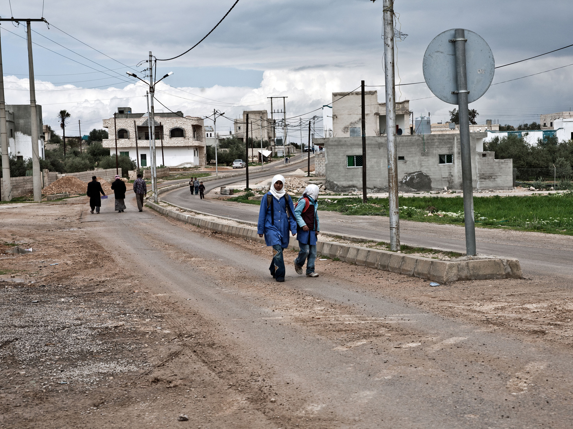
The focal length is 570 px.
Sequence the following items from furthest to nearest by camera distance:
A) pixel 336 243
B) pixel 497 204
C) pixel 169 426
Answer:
pixel 497 204 → pixel 336 243 → pixel 169 426

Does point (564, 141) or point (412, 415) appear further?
point (564, 141)

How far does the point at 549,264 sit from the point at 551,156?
61368mm

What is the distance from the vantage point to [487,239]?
1572 cm

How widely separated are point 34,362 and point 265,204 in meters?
4.95

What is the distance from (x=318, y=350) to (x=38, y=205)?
111 ft

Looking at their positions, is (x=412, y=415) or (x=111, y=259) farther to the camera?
(x=111, y=259)

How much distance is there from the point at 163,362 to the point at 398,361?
205 cm

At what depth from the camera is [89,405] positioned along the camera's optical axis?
13.5 feet

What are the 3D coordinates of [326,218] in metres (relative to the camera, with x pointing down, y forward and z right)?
(0.20, 25.75, 1.78)

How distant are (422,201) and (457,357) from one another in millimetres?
29579

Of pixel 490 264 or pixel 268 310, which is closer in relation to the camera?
pixel 268 310

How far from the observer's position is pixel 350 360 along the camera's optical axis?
16.3ft

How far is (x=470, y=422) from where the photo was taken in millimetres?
3614

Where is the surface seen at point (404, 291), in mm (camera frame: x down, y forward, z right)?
(1104, 8202, 1684)

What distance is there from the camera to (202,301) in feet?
25.6

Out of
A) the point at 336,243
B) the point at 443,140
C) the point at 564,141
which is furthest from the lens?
the point at 564,141

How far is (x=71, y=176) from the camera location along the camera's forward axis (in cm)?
5074

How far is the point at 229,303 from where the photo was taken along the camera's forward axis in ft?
25.0

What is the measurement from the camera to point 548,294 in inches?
296

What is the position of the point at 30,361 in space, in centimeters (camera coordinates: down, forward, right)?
(133, 513, -231)

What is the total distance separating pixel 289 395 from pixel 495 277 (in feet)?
17.8

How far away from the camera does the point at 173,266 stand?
11471 millimetres
